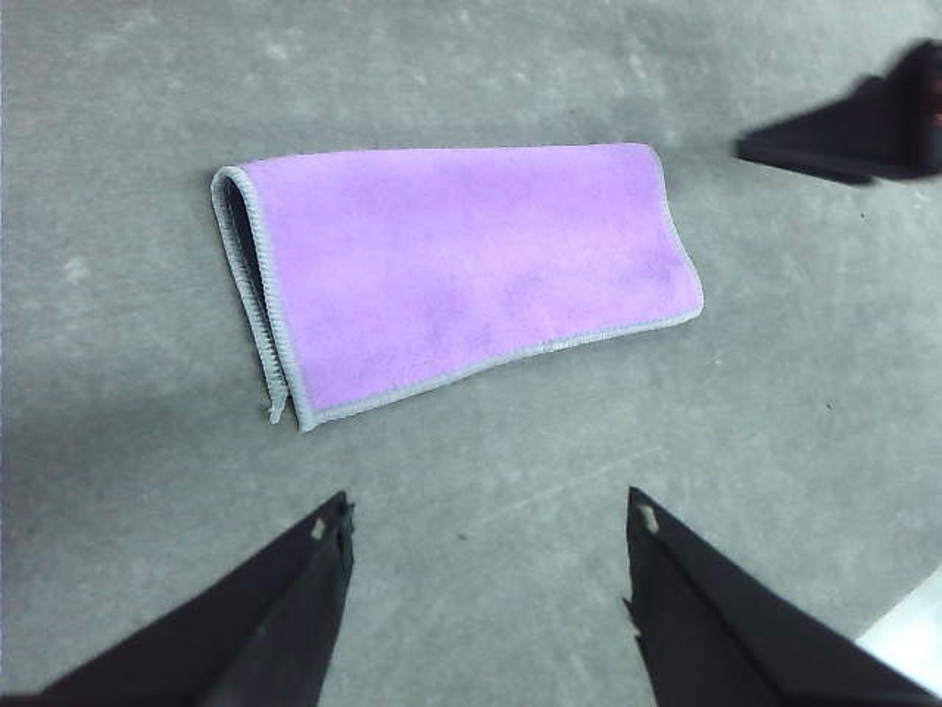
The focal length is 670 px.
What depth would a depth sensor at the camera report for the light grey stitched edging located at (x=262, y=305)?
roughly 28.2 cm
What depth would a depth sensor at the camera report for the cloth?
roughly 31.1 cm
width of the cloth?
roughly 11.3 cm
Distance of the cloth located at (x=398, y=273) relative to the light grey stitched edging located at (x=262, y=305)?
roughly 6.3 cm
